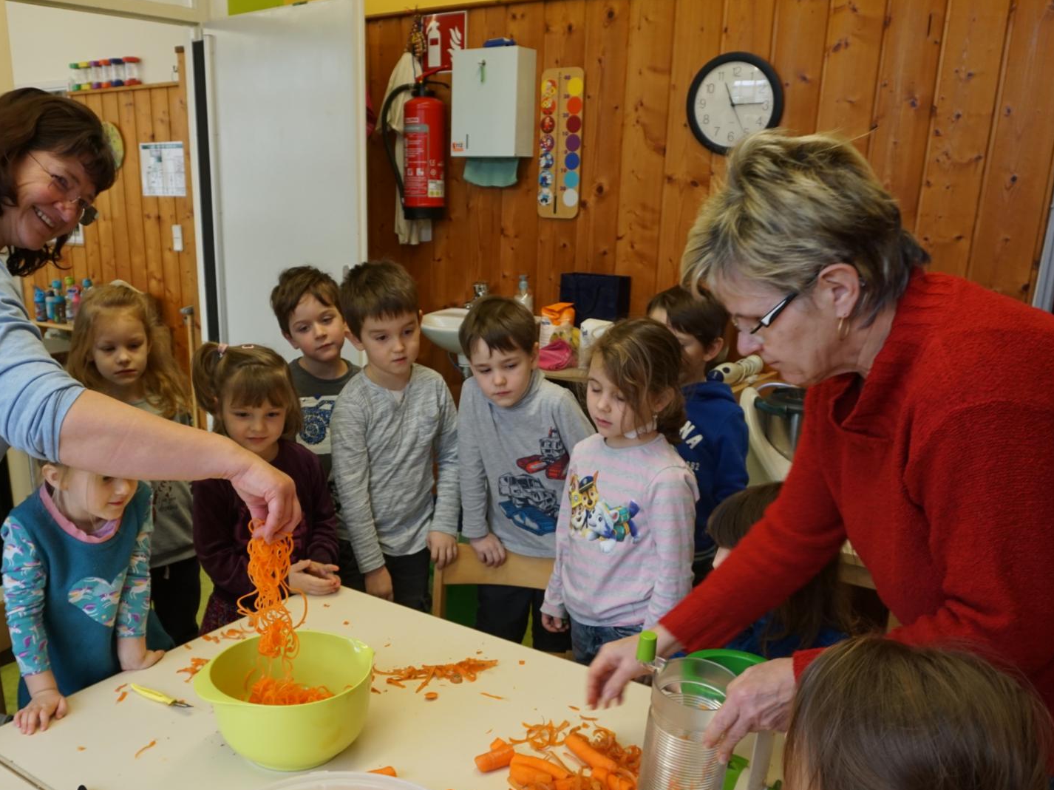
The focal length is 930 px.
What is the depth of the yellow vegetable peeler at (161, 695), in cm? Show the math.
Edges: (130, 687), (192, 707)
Real size ≈ 10.4 cm
Size in pixels = √((192 - 130)² + (707 - 687)²) = 65 px
Distance from the camera = focal length × real size / size in pixels = 930 × 10.4 / 65 = 148.8 cm
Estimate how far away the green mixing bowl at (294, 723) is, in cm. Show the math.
Edges: (193, 686), (371, 686)
Real size ≈ 23.8 cm
Size in pixels = 371 - 193 = 178 px
Distance from the camera = focal length × real size / size in pixels = 930 × 23.8 / 178 = 124.3 cm
